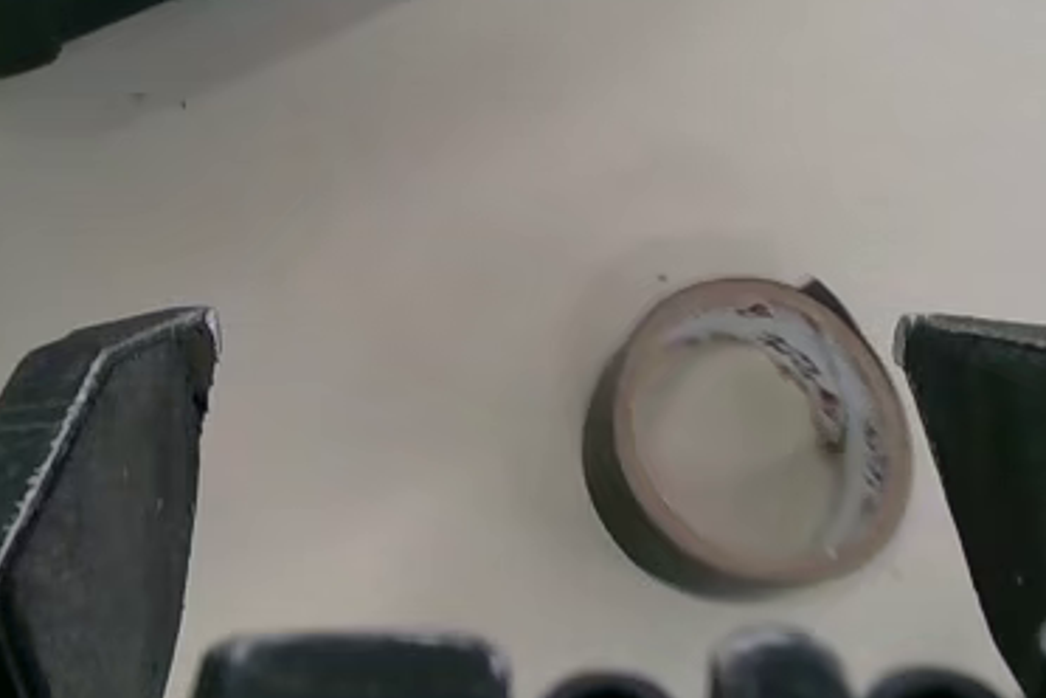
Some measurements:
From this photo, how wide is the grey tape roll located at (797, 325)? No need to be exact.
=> 5cm
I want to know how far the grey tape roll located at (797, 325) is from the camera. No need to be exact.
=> 19cm
